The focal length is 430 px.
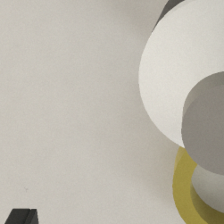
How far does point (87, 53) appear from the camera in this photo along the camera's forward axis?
294 millimetres

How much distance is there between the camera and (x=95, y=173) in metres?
0.33

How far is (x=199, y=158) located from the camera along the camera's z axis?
129 mm

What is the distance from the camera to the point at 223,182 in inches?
12.27

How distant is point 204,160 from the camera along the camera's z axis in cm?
12.9

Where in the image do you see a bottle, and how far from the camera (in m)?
(223,101), 0.121 m

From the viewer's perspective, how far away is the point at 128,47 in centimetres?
28.7
